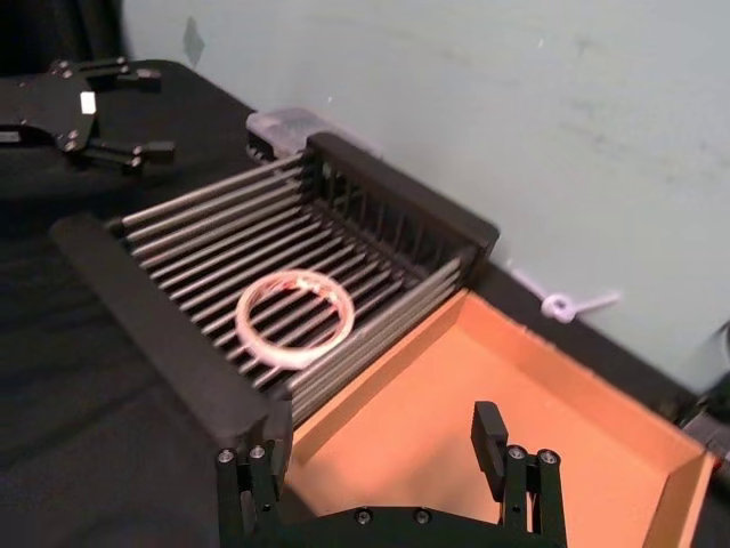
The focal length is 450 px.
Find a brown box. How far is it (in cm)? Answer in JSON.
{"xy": [400, 421], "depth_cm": 32.3}
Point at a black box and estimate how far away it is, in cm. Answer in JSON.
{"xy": [148, 331], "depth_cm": 25.3}
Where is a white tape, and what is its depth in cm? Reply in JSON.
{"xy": [342, 324], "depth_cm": 36.2}
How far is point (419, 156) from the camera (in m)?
0.49
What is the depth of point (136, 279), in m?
0.28
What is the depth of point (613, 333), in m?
0.41
